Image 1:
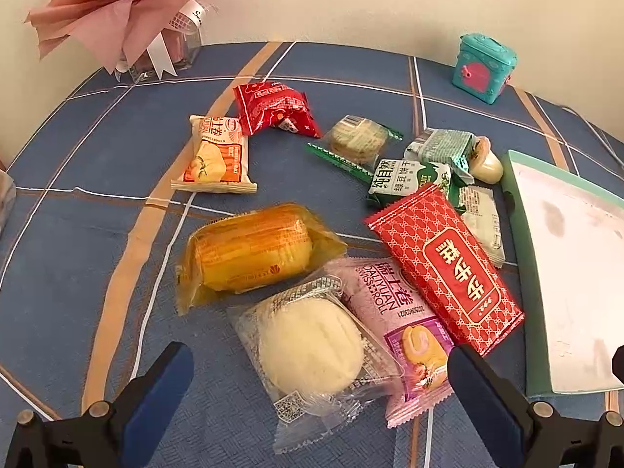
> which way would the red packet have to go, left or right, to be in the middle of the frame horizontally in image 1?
left
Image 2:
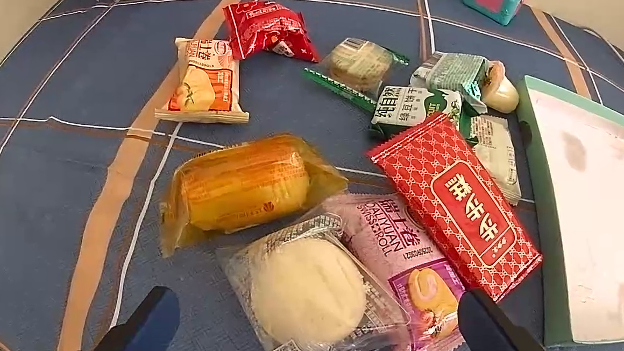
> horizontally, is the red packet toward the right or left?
right
